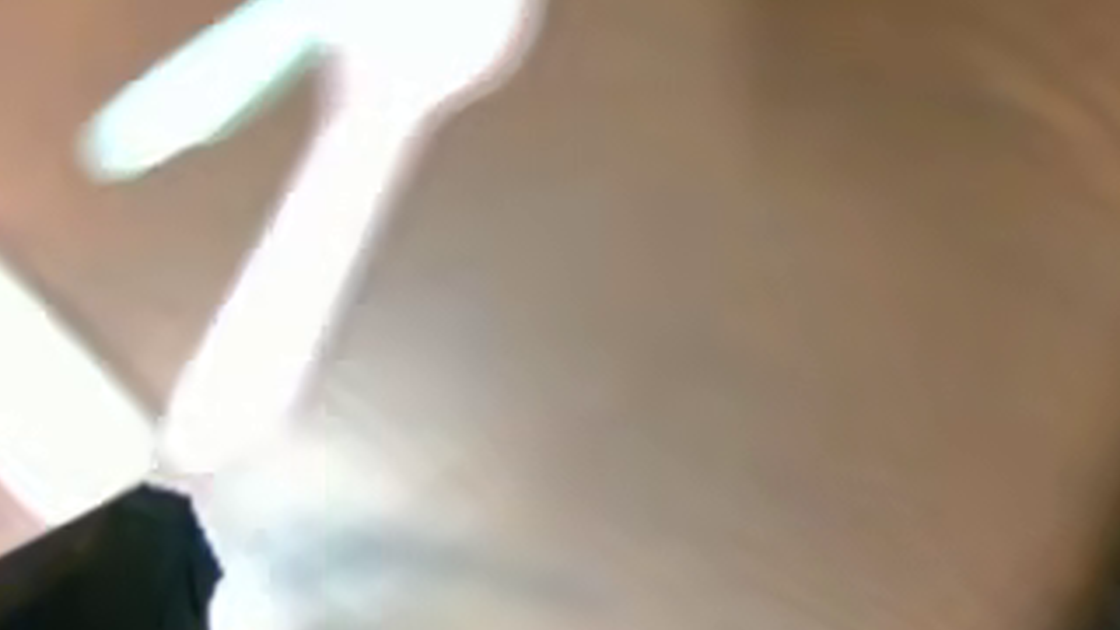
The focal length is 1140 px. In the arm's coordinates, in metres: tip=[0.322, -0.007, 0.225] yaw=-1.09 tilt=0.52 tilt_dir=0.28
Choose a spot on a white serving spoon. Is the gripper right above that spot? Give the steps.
White serving spoon: at (432, 5)
Going straight down, the gripper lands at: (629, 311)
Gap right in the picture ≈ -0.058 m
Gap up in the picture ≈ 0.088 m
Picture right, in the arm's axes = (cos(yaw), sin(yaw)) = (cos(-1.09), sin(-1.09)) = (0.462, -0.887)
Picture up, in the arm's axes = (-sin(yaw), cos(yaw)) = (0.887, 0.462)
Move = gap right × picture right + gap up × picture up = -0.058 × (0.462, -0.887) + 0.088 × (0.887, 0.462) = (0.051, 0.092) m
Goal = tip + move = (0.322, -0.007) + (0.051, 0.092) = (0.373, 0.085) m
Distance to move = √(0.051² + 0.092²) = 0.105 m
Lined up (within 0.02 m)? 0.105 ≥ 0.02, so no
